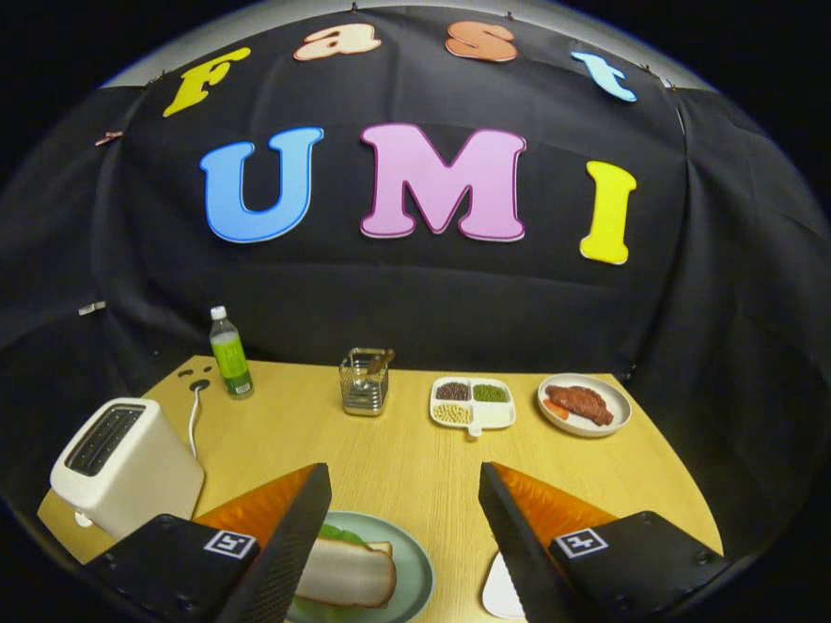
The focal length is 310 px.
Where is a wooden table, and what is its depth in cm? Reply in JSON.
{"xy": [403, 460], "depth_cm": 44.5}
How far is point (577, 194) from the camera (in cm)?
54.0
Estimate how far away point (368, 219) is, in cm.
58.3
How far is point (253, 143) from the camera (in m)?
0.472
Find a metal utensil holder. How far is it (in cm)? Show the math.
Position in the image: (365, 382)
Endpoints: (340, 379), (388, 383)
Apparent size = √((388 − 340)² + (383 − 379)²) = 48 px
True size ≈ 8.5 cm
Distance from the camera = focal length × true size / apparent size = 310 × 8.5 / 48 = 54.9 cm
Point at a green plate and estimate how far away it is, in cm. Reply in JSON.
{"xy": [413, 573], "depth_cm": 25.3}
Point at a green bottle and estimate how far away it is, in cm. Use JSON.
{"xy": [230, 355], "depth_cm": 53.1}
